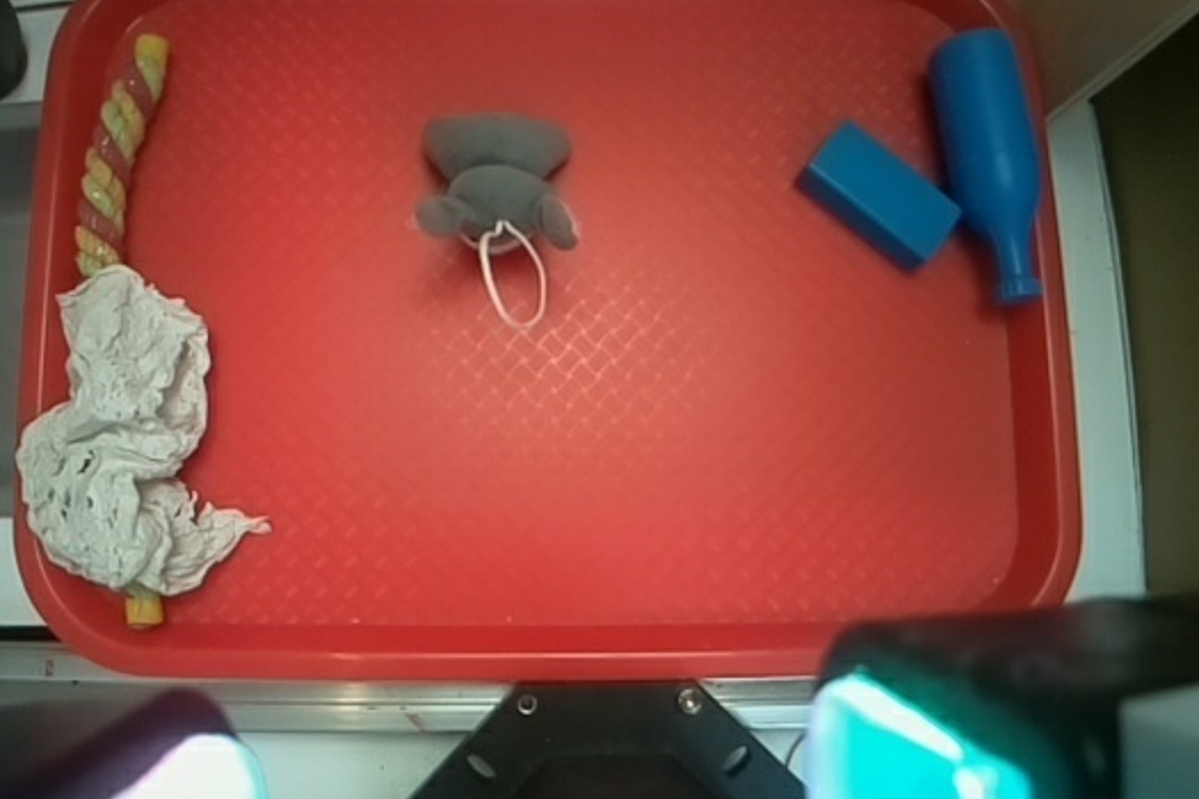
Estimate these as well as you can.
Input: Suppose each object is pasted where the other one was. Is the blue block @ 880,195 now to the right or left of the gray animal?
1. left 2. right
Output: 1.
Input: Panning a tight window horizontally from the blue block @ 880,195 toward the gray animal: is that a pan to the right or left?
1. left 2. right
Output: 1.
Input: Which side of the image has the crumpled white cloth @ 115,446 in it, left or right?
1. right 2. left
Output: 2.
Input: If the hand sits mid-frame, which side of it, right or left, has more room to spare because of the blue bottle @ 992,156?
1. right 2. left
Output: 2.
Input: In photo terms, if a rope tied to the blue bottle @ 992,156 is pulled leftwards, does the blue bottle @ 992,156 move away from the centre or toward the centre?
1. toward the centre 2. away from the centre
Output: 1.
